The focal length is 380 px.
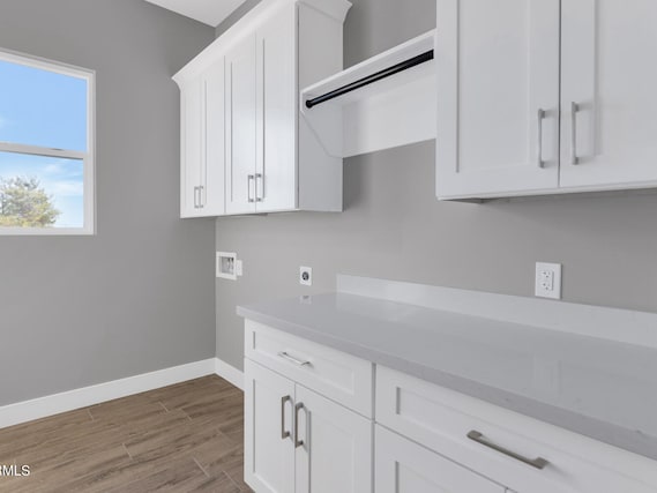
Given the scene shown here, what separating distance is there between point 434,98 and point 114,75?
240cm

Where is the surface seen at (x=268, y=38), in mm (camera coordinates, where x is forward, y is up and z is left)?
(2040, 1125, 328)

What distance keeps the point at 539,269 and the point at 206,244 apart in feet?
8.58

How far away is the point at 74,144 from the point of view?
2.64 metres

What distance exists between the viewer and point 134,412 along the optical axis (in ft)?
8.49

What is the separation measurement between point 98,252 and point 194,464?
1.64 meters

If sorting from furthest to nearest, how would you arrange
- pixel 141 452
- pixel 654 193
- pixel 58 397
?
pixel 58 397 → pixel 141 452 → pixel 654 193

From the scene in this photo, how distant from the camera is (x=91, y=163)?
267 cm

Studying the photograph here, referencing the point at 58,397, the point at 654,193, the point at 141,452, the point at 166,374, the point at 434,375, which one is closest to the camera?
the point at 434,375

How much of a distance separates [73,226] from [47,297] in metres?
0.51

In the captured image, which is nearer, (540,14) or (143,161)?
(540,14)

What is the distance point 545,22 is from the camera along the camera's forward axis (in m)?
1.07

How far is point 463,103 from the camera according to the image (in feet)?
4.09

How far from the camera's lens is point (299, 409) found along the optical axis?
1407mm

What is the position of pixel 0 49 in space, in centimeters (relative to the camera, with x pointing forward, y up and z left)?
(232, 125, 208)

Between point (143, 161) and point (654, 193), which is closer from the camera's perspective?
point (654, 193)

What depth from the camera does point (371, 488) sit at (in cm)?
115

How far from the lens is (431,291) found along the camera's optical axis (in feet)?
5.57

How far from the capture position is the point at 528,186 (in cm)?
112

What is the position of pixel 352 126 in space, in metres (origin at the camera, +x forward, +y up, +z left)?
(2.03, 0.64, -0.13)

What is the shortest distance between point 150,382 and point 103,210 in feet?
4.57

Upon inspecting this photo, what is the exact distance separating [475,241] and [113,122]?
2640 millimetres

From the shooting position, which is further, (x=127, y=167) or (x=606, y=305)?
(x=127, y=167)
